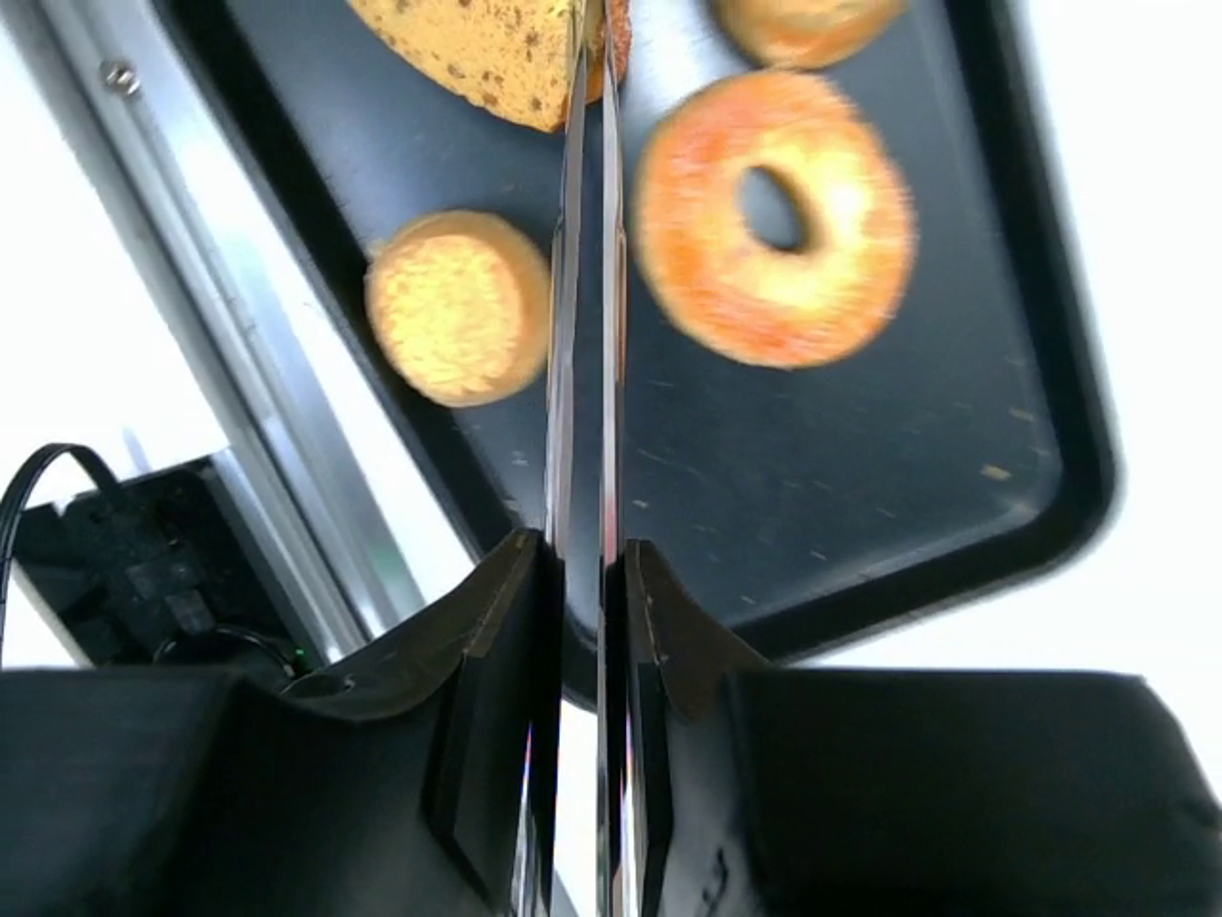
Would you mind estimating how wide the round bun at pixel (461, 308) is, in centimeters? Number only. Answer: 6.0
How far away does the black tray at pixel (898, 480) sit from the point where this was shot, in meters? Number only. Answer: 0.298
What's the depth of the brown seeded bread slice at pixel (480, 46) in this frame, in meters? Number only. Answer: 0.200
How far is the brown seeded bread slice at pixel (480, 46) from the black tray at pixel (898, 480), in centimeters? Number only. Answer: 21.4
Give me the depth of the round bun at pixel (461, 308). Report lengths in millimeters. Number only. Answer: 242
